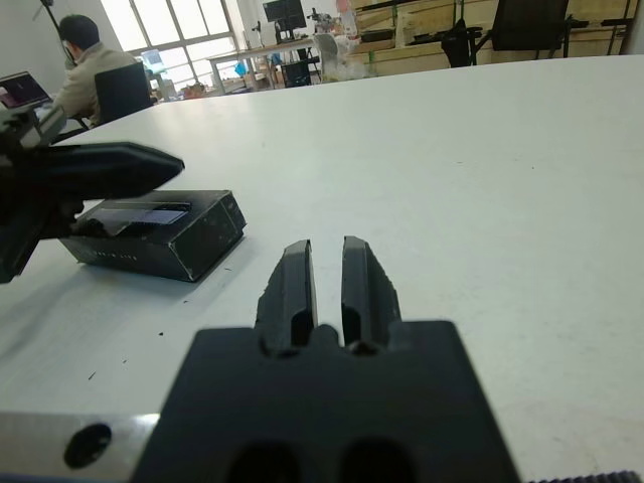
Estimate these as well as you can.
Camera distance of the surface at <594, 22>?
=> About 73.0 inches
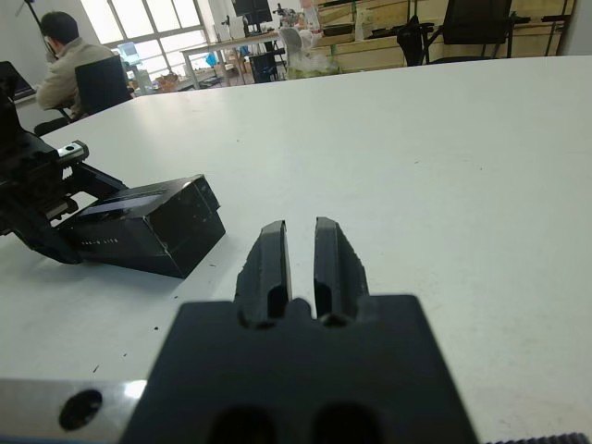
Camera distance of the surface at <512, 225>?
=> About 6.4 inches
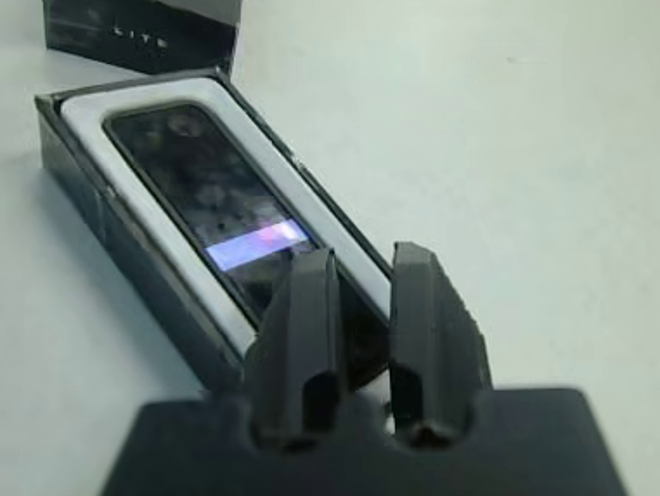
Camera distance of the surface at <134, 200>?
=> About 4.6 inches
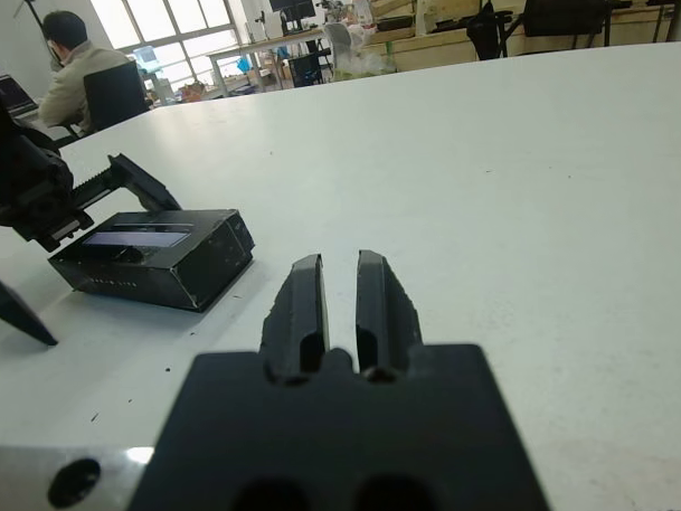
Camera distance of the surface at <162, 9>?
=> About 152.5 inches
